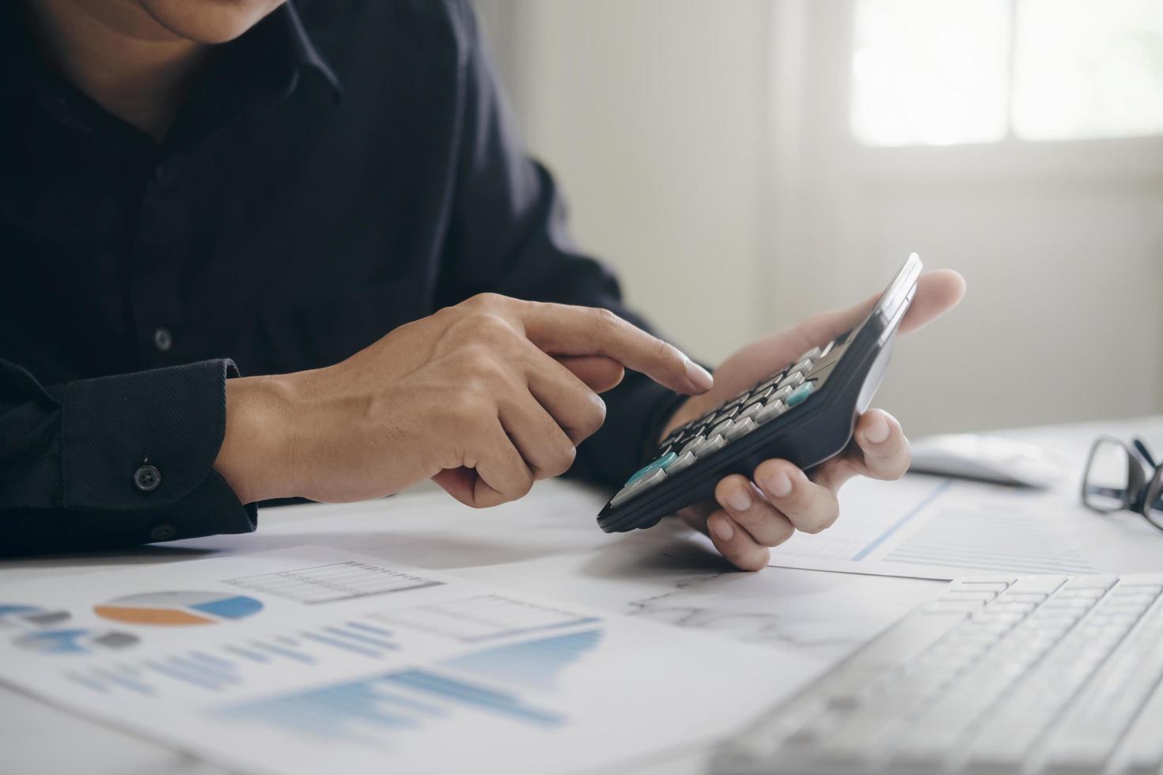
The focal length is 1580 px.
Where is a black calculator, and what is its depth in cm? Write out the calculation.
Location: (770, 418)
Edge pixels: (605, 530), (919, 274)
Size in pixels = √((919 - 605)² + (530 - 274)²) = 405 px
True size ≈ 14.2 cm
Depth = focal length × true size / size in pixels = 1580 × 14.2 / 405 = 55.4 cm
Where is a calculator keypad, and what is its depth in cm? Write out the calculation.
Location: (728, 423)
Edge pixels: (610, 502), (833, 346)
Size in pixels = √((833 - 610)² + (502 - 346)²) = 272 px
True size ≈ 9.9 cm
Depth = focal length × true size / size in pixels = 1580 × 9.9 / 272 = 57.5 cm
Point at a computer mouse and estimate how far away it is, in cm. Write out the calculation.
Location: (986, 460)
Edge pixels: (913, 451), (1066, 470)
Size in pixels = √((1066 - 913)² + (470 - 451)²) = 154 px
True size ≈ 8.0 cm
Depth = focal length × true size / size in pixels = 1580 × 8.0 / 154 = 82.1 cm
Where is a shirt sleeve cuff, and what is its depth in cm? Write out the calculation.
Location: (151, 452)
Edge pixels: (70, 387), (251, 529)
Size in pixels = √((251 - 70)² + (529 - 387)²) = 230 px
True size ≈ 8.6 cm
Depth = focal length × true size / size in pixels = 1580 × 8.6 / 230 = 59.1 cm
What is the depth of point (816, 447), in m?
0.544
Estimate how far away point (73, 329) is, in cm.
79.5
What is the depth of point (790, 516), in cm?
56.4
